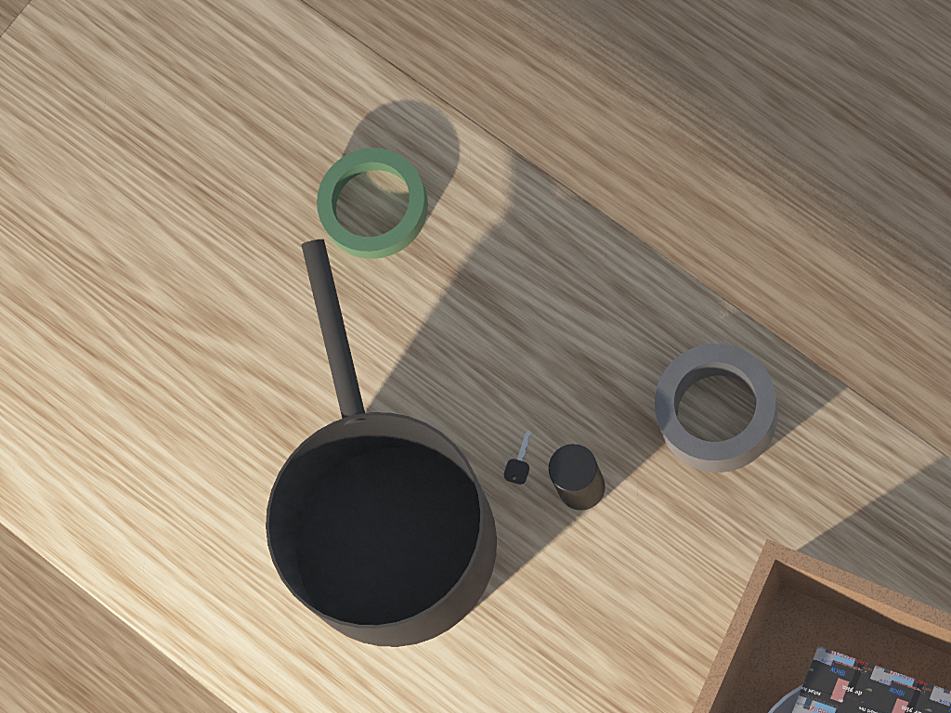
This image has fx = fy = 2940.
- distance the point at 384,129 and the key near 518,464
Tell me briefly.
- About 0.37 metres apart.
- At what distance from the camera does the pot near 377,511 appear? Tell me briefly.
- Close to 2.77 metres.
- the depth at the point at 384,129? Answer in a sentence.
- The camera is 2.88 metres from the point at 384,129.
